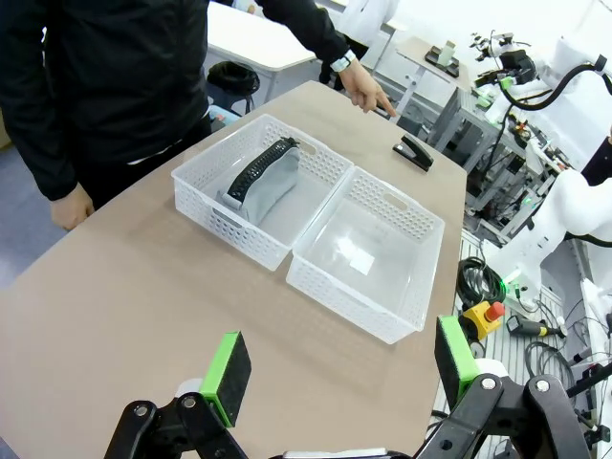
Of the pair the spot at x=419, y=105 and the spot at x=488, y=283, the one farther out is the spot at x=419, y=105.
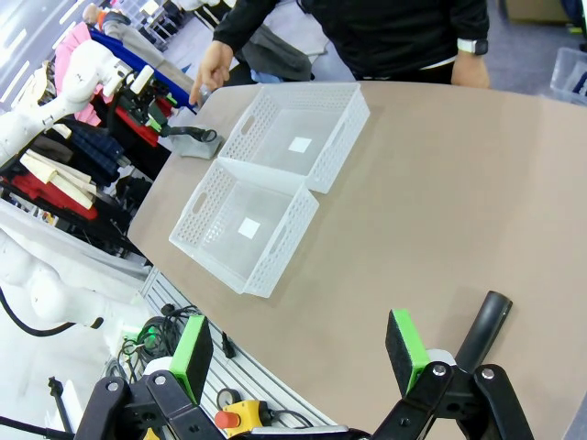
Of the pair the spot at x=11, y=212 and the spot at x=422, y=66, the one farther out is the spot at x=11, y=212.
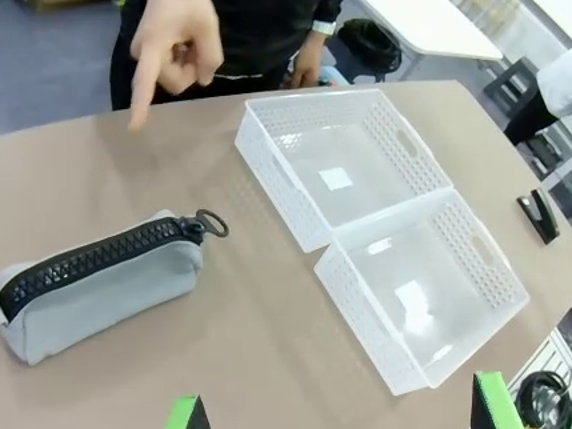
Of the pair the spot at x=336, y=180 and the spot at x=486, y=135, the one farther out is the spot at x=486, y=135.
